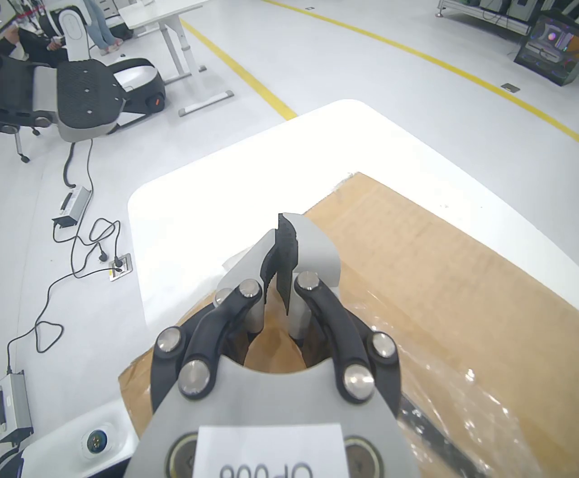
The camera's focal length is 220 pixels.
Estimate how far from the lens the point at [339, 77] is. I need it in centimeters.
172.3 centimeters
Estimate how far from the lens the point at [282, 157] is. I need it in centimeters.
45.4 centimeters
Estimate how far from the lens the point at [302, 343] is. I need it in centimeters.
9.0 centimeters
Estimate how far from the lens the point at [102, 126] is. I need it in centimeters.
13.7 centimeters
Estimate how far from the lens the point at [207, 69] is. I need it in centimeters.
205.0 centimeters
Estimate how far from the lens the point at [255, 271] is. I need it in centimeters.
9.8 centimeters
